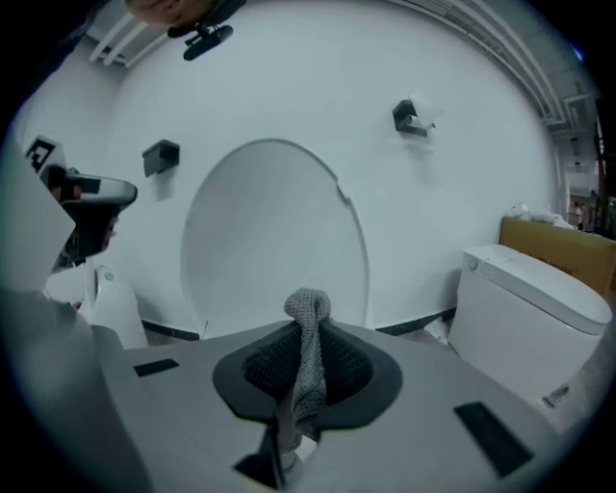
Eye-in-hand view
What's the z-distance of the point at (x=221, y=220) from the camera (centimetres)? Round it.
26 centimetres
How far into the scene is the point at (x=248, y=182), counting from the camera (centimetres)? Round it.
25 centimetres
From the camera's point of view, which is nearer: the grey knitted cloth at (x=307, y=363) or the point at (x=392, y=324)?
the grey knitted cloth at (x=307, y=363)
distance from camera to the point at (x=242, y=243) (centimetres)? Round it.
25 centimetres
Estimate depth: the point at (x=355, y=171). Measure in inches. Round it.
21 inches
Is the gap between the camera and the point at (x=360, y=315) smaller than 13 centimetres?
no
